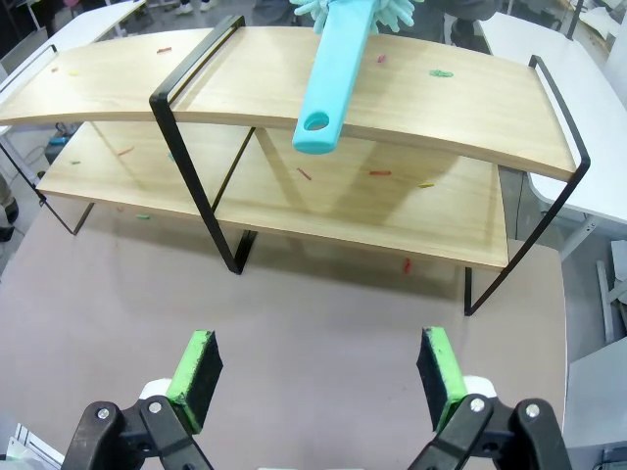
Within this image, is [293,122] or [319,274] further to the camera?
[319,274]

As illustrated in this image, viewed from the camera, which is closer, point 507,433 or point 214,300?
point 507,433

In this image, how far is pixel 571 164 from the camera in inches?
10.25

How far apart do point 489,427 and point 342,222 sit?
379 millimetres

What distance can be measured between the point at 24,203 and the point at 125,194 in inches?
87.95

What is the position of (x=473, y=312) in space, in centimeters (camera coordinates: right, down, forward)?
(25.6, 11.3, 52.0)

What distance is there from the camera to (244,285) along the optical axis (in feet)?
1.93

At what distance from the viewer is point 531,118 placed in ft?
0.96

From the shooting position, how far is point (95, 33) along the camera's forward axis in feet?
4.27

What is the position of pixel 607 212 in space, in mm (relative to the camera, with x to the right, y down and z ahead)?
(722, -72, 652)

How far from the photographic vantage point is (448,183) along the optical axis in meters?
0.48

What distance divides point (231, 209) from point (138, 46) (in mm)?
285

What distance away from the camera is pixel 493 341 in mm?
513

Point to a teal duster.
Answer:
[333, 87]

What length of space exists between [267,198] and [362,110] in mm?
219

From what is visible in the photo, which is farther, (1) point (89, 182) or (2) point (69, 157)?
(2) point (69, 157)

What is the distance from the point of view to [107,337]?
21.48 inches

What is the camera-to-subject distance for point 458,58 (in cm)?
35.2
